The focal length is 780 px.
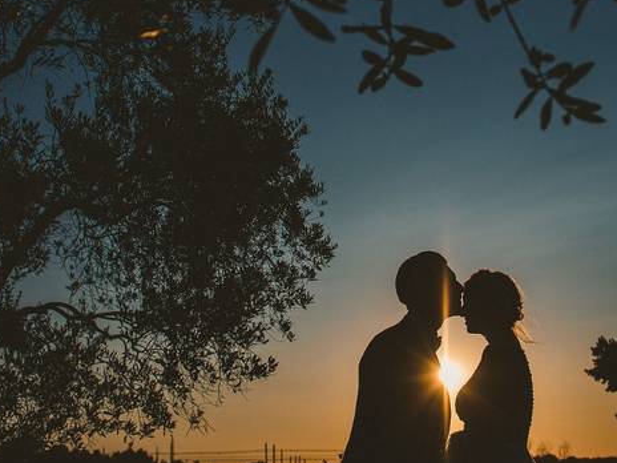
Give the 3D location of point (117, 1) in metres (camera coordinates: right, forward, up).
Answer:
(-2.29, 9.83, 2.81)

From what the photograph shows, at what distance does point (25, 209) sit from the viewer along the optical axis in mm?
11308

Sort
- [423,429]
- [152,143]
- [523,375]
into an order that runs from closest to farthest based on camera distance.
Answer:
[423,429]
[523,375]
[152,143]

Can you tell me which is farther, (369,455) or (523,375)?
(523,375)

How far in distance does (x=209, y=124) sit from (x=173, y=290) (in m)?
2.45

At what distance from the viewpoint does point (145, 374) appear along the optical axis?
470 inches

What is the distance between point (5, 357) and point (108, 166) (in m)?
2.99

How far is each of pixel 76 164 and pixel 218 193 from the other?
6.27 feet

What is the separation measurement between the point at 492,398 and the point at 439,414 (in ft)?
6.40

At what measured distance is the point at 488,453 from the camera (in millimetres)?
5540

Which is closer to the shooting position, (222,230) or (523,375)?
(523,375)

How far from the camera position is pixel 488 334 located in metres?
6.10

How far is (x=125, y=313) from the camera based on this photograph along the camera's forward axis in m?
11.9

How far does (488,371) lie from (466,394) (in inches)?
9.6

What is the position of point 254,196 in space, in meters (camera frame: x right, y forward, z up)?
(-0.73, 11.32, 0.51)

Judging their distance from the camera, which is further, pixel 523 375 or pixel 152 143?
pixel 152 143

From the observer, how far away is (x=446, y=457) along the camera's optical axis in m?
4.03

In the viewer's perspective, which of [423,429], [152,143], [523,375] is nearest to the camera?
[423,429]

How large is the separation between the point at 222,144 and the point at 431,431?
7547 mm

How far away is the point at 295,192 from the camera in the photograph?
1201cm

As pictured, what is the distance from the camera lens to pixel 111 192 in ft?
36.7

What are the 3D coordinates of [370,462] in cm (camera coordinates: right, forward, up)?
(32, 401, -116)

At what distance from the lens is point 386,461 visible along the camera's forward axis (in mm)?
3952
